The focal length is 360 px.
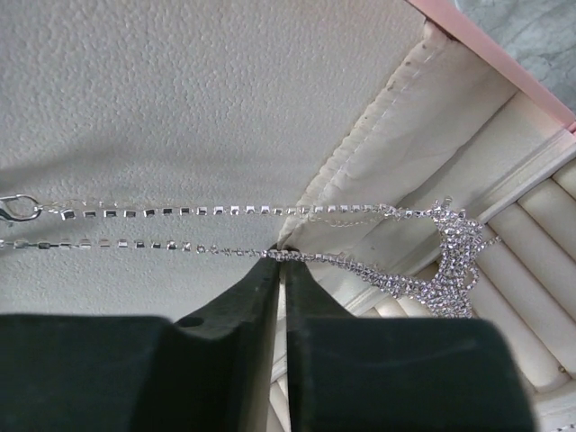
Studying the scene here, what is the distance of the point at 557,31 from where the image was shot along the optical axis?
0.166m

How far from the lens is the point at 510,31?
0.178m

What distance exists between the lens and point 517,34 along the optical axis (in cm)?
17.6

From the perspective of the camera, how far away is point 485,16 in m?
0.185

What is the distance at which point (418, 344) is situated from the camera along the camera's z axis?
32 millimetres

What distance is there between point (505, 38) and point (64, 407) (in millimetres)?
225

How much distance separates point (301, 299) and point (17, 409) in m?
0.066

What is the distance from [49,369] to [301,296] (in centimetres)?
6.5

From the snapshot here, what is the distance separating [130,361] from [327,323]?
0.059 feet

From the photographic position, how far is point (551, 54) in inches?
6.63

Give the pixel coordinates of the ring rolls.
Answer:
[540, 261]

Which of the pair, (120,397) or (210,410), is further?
(210,410)

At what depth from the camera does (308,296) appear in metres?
0.092

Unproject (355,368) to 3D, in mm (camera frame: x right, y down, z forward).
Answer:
(5, 13, 31)

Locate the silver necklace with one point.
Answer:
(225, 211)

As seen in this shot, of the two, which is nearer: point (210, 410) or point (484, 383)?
point (484, 383)

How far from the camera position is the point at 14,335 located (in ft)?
0.108

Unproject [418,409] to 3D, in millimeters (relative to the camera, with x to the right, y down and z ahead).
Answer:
(10, 16, 29)
